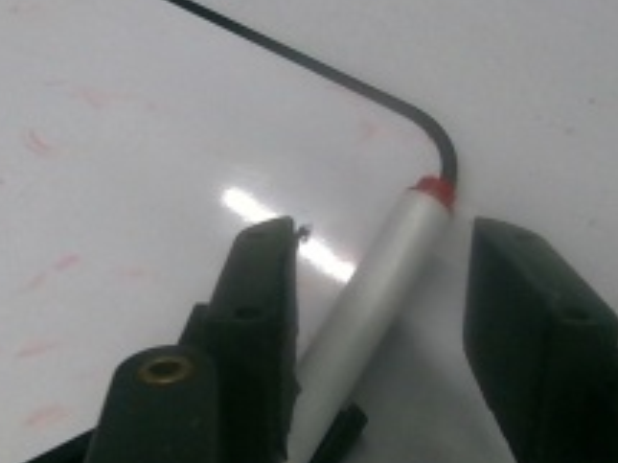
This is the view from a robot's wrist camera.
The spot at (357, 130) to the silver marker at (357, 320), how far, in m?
Roughly 0.049 meters.

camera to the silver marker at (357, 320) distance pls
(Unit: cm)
11.5 centimeters, roughly.

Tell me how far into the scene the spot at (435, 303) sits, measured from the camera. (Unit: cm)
About 12.3 centimeters from the camera.

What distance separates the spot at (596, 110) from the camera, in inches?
The depth is 5.8 inches.

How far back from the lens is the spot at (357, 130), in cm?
It's roughly 14.3 centimeters from the lens.

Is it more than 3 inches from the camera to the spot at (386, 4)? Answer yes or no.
yes

